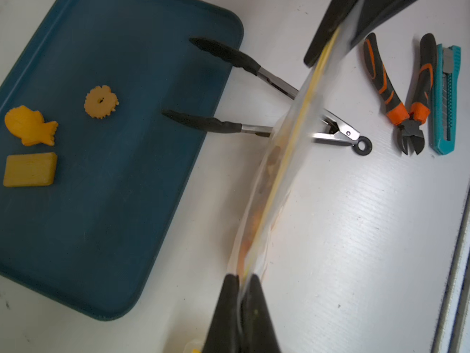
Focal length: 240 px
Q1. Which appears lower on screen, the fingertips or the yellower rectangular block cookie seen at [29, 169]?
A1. The fingertips

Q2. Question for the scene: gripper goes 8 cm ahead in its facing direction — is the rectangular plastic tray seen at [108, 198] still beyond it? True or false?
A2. True

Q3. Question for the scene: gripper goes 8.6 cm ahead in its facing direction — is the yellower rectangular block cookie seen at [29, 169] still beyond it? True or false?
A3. True

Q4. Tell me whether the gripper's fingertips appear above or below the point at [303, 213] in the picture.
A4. Below

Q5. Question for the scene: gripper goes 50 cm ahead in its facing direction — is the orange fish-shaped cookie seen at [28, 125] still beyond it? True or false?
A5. False

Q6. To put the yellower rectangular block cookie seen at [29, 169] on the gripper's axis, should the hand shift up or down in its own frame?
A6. Down

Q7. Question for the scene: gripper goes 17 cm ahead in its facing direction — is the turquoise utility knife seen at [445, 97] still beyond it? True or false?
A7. True

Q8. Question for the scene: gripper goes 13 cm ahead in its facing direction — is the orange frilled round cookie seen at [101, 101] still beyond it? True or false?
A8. True

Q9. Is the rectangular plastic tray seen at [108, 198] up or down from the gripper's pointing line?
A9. Down

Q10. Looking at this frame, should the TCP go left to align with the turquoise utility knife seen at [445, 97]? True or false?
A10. False

